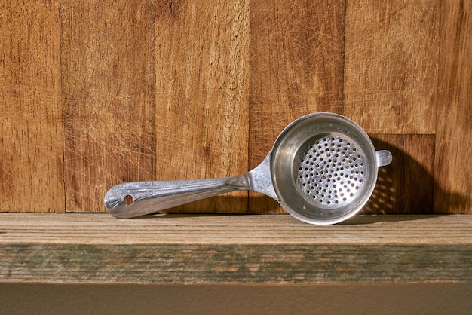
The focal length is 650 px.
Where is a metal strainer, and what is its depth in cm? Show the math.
Location: (288, 175)
Opposite edges: (105, 205), (390, 157)
Apparent size = sqrt((390 - 105)^2 + (205 - 157)^2) = 289 px
Actual size ≈ 18.0 cm
Depth = focal length * actual size / apparent size = 650 * 18.0 / 289 = 40.5 cm
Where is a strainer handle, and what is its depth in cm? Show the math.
Location: (165, 194)
Opposite edges: (105, 204), (248, 181)
Apparent size = sqrt((248 - 105)^2 + (204 - 181)^2) = 145 px
Actual size ≈ 8.9 cm
Depth = focal length * actual size / apparent size = 650 * 8.9 / 145 = 39.9 cm
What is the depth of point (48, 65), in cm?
42.1
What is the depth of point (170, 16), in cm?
41.9
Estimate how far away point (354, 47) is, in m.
0.421
